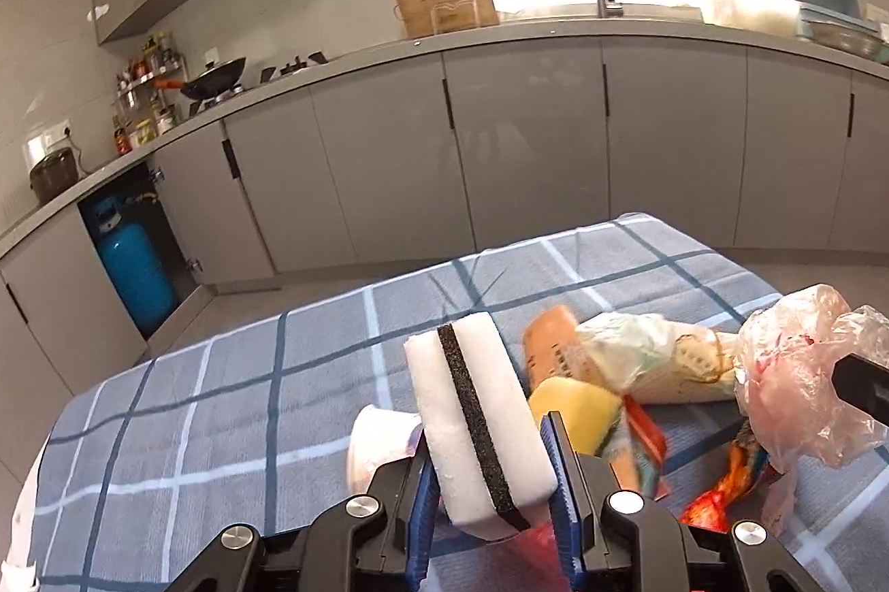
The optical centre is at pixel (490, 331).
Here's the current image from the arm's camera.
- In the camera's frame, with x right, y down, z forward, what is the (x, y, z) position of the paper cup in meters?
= (-0.055, 0.060, 0.214)
